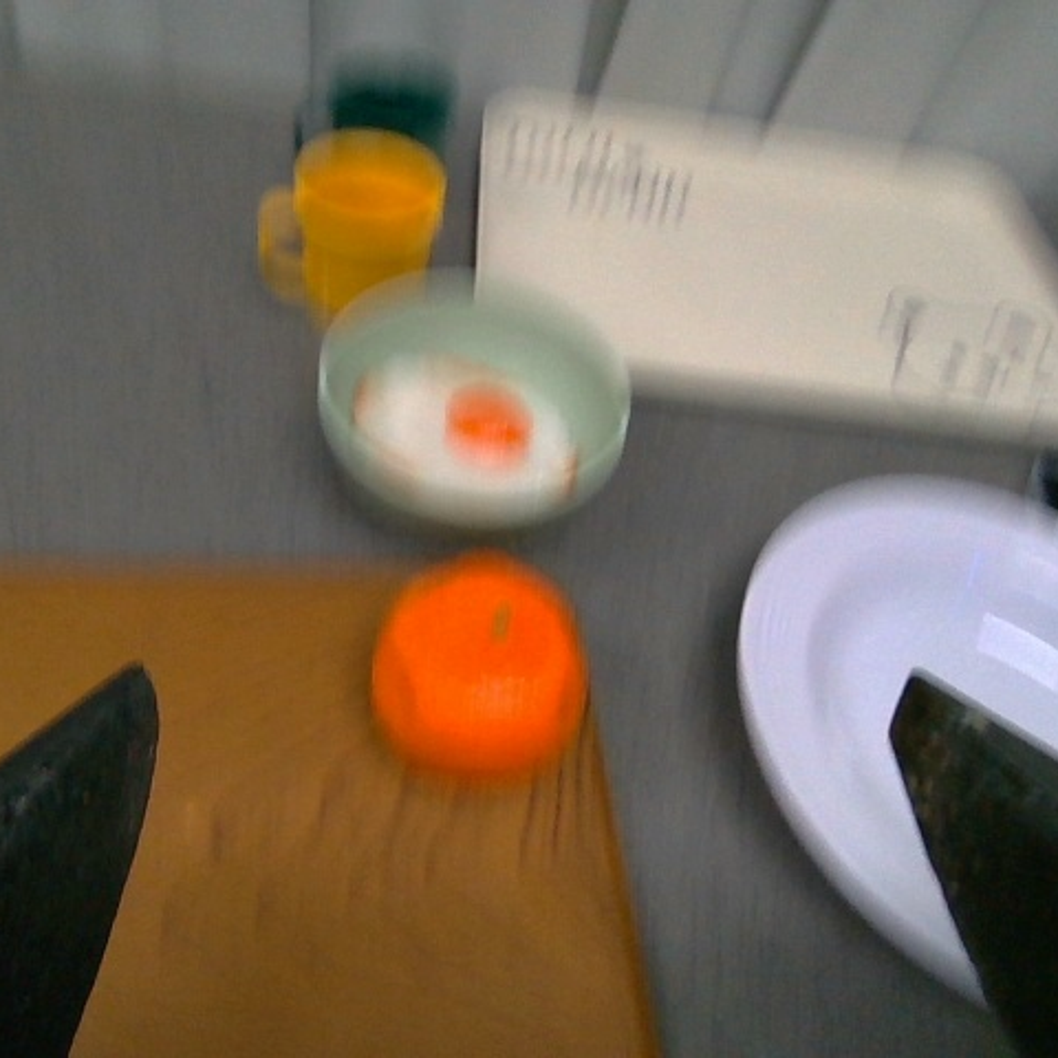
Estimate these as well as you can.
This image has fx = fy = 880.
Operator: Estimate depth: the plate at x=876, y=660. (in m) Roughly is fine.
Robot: ~0.38 m.
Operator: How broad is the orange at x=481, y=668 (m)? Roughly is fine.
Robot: ~0.07 m.
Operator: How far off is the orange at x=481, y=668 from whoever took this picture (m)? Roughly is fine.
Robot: ~0.28 m.
